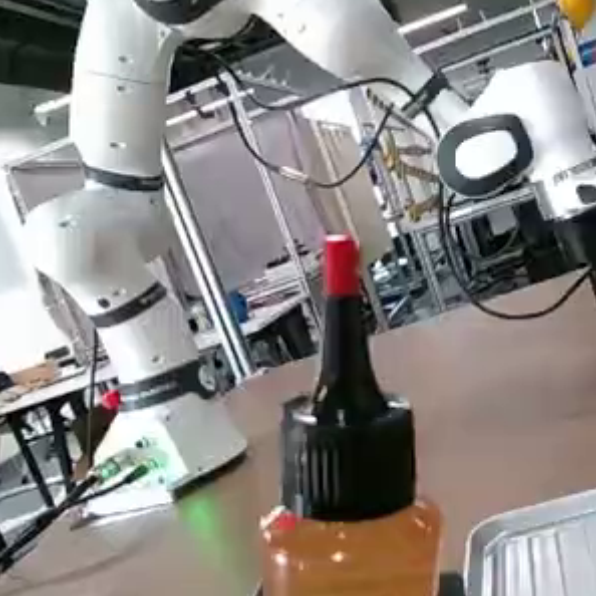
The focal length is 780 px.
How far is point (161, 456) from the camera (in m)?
0.980
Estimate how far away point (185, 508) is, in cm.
92.2
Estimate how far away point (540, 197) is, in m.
0.806
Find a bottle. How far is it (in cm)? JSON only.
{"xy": [352, 538], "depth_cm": 11.5}
